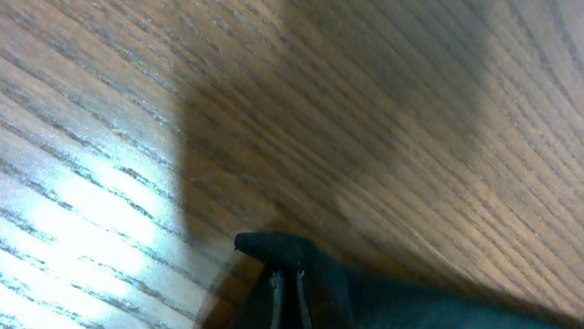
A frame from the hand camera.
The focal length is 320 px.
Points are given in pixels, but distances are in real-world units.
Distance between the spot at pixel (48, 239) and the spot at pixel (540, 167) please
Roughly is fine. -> roughly 8 inches
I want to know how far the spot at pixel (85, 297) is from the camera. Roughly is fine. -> roughly 4 inches
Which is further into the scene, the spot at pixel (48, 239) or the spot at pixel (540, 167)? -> the spot at pixel (540, 167)
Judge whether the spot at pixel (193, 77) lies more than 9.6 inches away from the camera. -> no
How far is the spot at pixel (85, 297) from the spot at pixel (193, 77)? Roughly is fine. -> roughly 3 inches
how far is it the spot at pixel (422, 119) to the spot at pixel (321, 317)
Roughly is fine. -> roughly 3 inches
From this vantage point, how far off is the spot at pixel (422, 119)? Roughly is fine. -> roughly 5 inches
